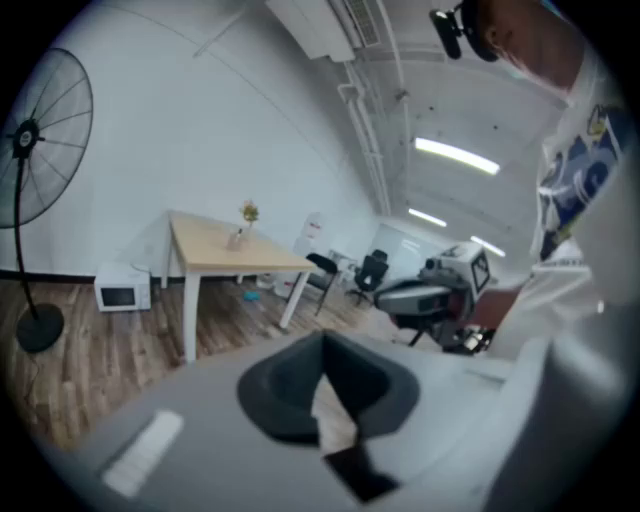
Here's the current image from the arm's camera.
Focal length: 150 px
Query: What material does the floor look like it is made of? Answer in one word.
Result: Wood
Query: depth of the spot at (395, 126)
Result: around 2.48 m
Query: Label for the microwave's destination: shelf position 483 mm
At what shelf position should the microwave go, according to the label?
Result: 483 mm
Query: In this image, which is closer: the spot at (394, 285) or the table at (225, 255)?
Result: the spot at (394, 285)
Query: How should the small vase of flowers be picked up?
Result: Grip the vase gently around its body and keep it upright so it doesn't tip or spill.
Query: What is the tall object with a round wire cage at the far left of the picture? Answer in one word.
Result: Fan
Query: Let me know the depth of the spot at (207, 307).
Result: around 1.19 m
